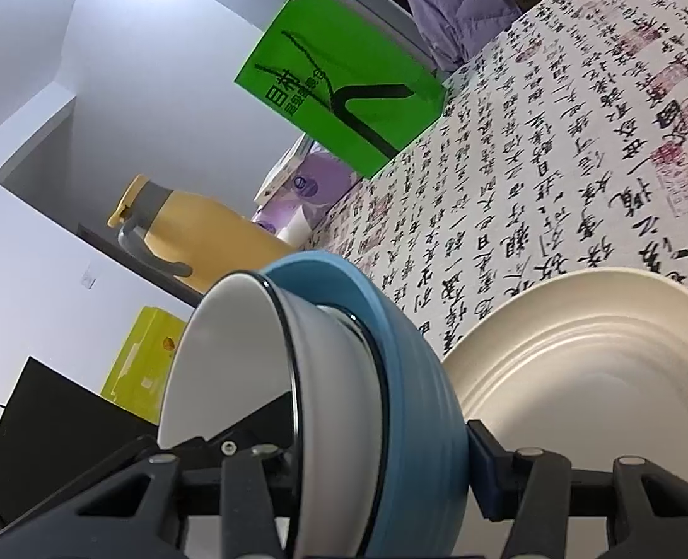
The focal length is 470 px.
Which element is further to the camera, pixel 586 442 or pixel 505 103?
pixel 505 103

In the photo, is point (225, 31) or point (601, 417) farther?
point (225, 31)

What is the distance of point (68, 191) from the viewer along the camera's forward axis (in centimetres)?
399.5

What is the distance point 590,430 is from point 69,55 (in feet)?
13.406

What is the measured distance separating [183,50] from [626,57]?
3.173 metres

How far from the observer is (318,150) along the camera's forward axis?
0.813m

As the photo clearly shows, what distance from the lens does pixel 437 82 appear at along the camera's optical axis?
29.25 inches

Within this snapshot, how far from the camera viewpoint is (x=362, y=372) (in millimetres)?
111

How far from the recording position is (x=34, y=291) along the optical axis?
8.134 feet

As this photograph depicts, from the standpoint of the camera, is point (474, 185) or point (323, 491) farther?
point (474, 185)

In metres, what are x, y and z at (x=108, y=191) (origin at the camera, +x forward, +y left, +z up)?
(3.906, 2.181, 0.836)

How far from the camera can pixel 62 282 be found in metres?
2.629

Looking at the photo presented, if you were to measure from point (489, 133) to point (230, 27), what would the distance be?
9.180ft

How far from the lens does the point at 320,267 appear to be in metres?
0.154

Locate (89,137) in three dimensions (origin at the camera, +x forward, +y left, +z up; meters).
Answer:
(3.511, 2.214, 1.253)

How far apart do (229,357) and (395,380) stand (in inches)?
3.56

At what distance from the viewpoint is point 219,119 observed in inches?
126.36

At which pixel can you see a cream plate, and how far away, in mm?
(634, 368), 194 mm
